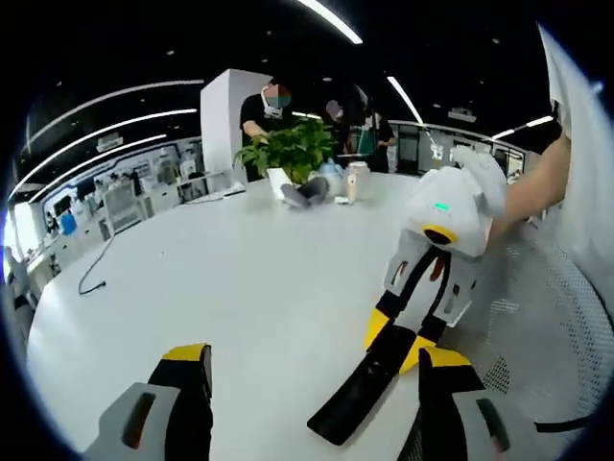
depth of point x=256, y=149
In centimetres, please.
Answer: About 66.5 cm
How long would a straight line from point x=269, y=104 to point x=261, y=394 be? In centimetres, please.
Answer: About 165.4 cm
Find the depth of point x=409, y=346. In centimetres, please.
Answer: About 18.5 cm
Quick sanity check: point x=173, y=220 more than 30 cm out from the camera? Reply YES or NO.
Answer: YES
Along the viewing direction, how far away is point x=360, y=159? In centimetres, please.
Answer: About 168.1 cm
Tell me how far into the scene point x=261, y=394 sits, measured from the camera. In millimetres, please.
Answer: About 157 mm
